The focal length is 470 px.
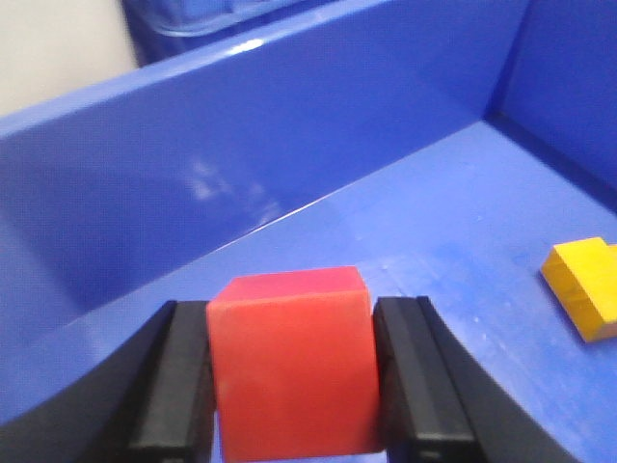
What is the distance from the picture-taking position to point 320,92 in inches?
14.00

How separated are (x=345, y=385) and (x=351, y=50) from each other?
29.5 cm

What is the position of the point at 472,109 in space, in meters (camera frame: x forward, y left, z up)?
(0.463, -0.170, 0.097)

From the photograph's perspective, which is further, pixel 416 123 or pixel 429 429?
pixel 416 123

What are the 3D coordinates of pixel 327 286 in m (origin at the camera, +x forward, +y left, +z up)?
(0.101, -0.006, -0.016)

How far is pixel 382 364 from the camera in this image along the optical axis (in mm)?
99

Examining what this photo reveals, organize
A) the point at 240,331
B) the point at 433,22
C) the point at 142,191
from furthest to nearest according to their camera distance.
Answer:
the point at 433,22 → the point at 142,191 → the point at 240,331

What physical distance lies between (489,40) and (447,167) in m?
0.11

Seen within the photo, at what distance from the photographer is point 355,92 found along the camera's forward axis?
37.4 cm

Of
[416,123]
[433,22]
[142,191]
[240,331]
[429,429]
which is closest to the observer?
[429,429]

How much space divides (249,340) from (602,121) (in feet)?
1.34

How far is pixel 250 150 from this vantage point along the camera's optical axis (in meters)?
0.35

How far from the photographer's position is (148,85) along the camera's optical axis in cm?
28.7

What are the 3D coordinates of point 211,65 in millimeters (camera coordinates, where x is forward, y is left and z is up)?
(299, 54, 91)

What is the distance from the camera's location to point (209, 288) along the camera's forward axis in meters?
0.37

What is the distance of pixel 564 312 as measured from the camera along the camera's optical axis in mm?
343

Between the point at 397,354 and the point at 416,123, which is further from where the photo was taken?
the point at 416,123

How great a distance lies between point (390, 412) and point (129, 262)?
301 mm

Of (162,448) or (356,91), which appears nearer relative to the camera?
(162,448)

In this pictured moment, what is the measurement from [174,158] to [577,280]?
286 millimetres

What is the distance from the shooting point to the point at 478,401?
0.254 ft

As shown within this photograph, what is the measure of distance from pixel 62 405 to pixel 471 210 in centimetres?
38.8

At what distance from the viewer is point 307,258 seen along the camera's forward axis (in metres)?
0.39
